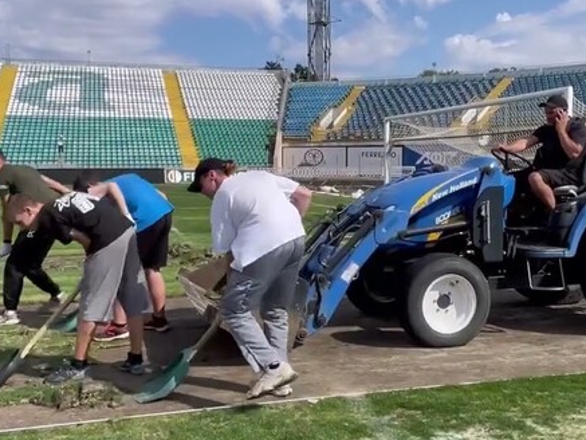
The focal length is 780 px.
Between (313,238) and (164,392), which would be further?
(313,238)

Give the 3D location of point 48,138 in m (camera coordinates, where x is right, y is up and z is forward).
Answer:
(-14.64, 4.89, 47.81)

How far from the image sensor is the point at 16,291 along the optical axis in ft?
24.5

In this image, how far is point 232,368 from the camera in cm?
568

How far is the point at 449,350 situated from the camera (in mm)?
5924

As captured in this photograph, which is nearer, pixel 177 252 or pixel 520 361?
pixel 520 361

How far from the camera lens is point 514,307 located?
7.65m

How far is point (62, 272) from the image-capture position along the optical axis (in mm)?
10895

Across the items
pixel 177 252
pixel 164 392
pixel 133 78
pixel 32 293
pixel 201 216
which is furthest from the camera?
pixel 133 78

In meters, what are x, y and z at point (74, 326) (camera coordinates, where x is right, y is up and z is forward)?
(-1.95, -0.95, 7.14)

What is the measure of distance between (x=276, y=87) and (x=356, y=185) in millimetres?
19728

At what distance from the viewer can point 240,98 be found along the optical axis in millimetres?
54556

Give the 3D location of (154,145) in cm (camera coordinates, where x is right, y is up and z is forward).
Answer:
(-845, 458, 4843)

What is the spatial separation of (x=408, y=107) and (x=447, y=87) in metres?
2.68

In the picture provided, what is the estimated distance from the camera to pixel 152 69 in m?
56.6

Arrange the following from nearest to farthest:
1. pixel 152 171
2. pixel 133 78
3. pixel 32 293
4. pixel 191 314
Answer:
pixel 191 314, pixel 32 293, pixel 152 171, pixel 133 78

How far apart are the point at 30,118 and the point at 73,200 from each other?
4635cm

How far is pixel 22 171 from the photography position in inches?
300

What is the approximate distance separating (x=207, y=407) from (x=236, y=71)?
178 feet

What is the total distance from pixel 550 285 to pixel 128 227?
344 centimetres

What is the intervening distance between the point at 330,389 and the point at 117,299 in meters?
2.02

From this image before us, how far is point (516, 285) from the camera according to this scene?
6456 mm

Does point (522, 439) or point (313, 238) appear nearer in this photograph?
point (522, 439)
